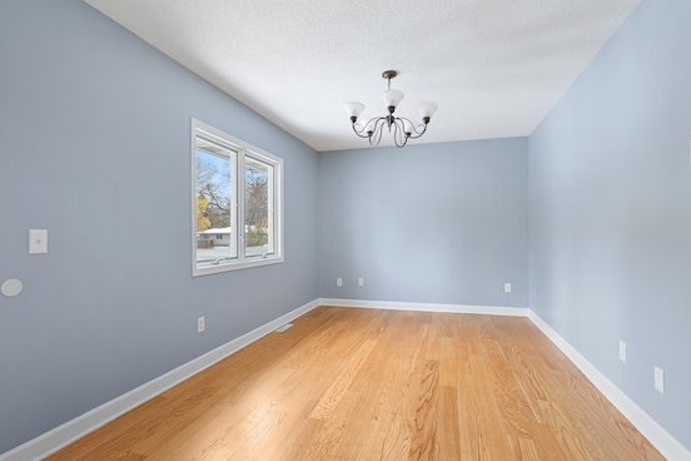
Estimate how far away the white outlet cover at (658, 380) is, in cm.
167.0
